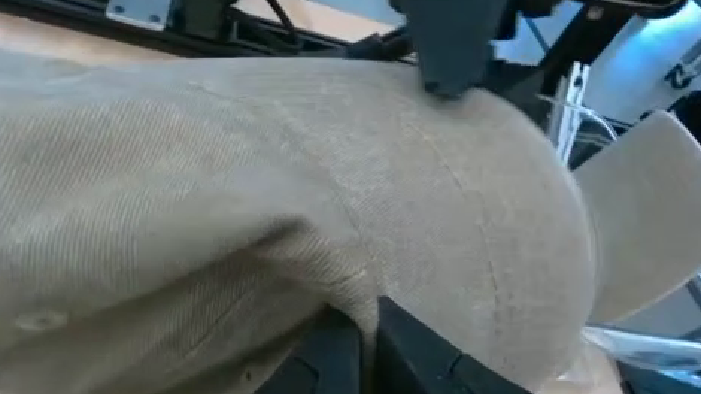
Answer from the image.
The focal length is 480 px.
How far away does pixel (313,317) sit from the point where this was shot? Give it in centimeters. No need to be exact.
10 cm.
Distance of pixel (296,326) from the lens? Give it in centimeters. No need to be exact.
10 cm.
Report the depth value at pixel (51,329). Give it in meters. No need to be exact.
0.09 m.
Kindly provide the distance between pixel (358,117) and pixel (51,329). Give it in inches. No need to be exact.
3 in.
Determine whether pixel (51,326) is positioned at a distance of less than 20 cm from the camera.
Yep.
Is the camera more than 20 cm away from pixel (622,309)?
Yep.
